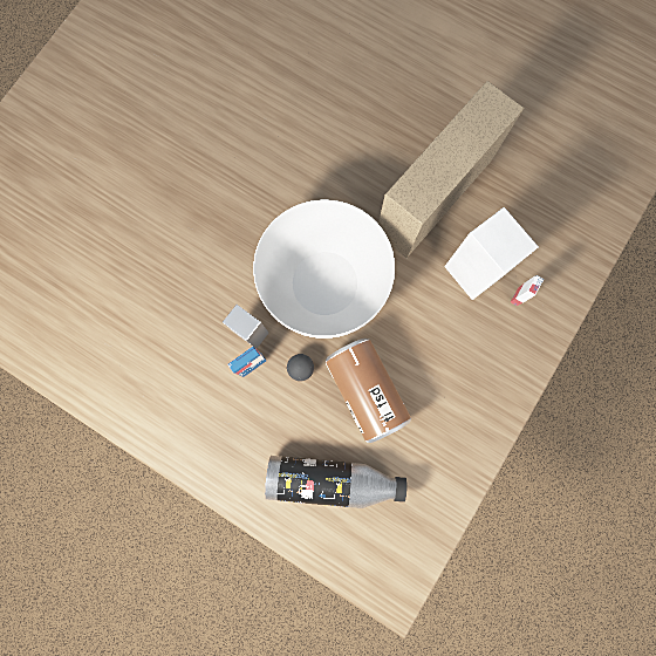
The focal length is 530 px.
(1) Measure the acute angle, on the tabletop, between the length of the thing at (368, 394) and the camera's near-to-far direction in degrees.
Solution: 24
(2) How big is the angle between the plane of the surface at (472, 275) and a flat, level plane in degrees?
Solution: 90
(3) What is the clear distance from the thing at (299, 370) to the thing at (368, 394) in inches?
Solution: 0.7
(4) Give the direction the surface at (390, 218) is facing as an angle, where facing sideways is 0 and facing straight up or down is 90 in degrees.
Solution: 0
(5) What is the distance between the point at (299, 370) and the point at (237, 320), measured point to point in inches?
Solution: 4.2
